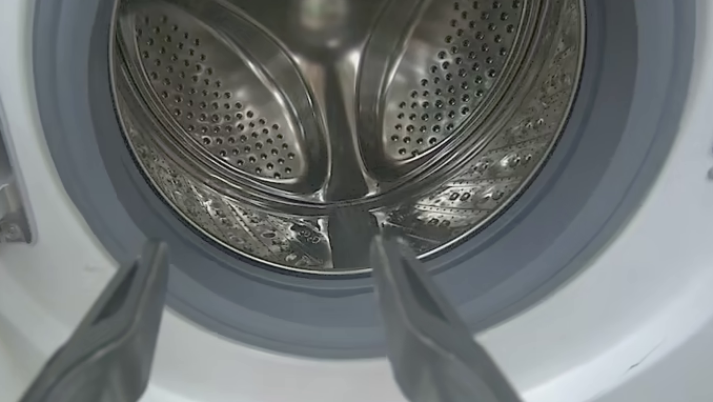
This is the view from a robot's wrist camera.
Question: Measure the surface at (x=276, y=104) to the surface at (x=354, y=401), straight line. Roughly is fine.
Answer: It's about 406mm.

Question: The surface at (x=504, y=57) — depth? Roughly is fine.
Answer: Around 684mm.

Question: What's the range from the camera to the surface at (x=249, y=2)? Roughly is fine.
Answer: The surface at (x=249, y=2) sits about 597mm away.

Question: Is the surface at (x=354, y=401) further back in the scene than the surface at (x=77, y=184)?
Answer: Yes.

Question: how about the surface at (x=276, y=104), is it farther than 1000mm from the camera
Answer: No.

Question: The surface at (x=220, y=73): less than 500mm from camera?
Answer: No.

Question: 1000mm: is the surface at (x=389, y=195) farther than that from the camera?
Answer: No.

